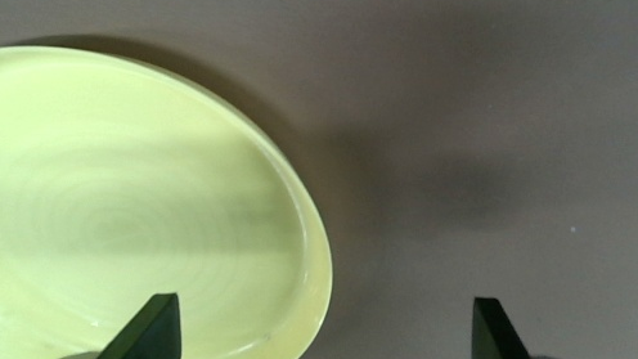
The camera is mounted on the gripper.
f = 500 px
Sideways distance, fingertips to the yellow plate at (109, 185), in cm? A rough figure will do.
9 cm left.
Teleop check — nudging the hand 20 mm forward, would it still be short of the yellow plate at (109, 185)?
Yes.
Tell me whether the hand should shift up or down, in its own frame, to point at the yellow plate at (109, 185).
Up.
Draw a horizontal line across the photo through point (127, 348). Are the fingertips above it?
Yes.
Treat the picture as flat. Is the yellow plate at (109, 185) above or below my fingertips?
Above.
